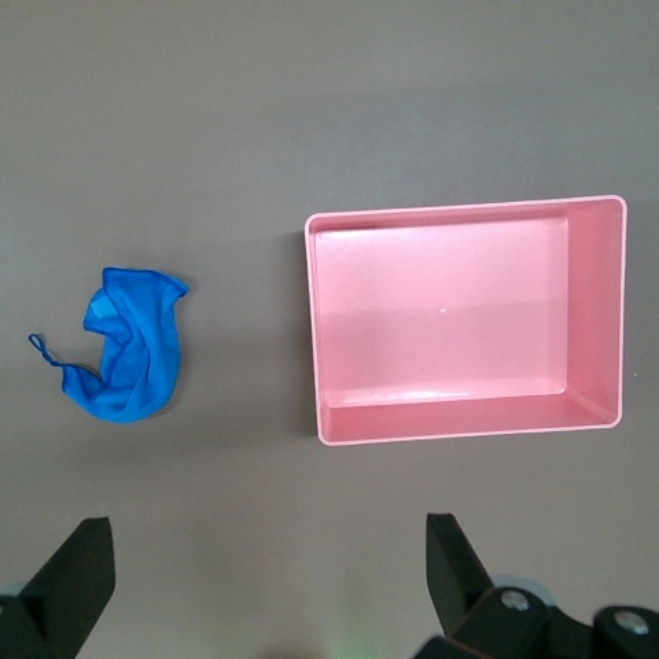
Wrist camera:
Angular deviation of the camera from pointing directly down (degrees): 9
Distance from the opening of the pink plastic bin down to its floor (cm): 9
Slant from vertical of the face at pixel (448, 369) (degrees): 89
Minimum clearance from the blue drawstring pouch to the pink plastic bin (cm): 14
